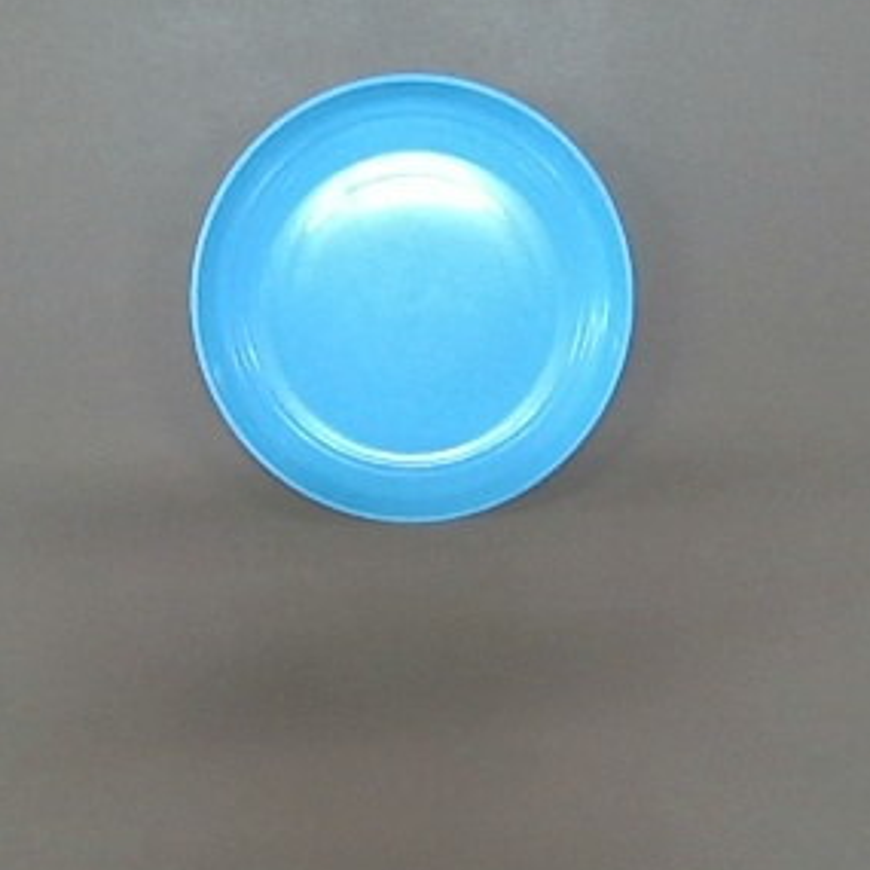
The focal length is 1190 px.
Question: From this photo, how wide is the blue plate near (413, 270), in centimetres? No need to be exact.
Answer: Approx. 20 cm

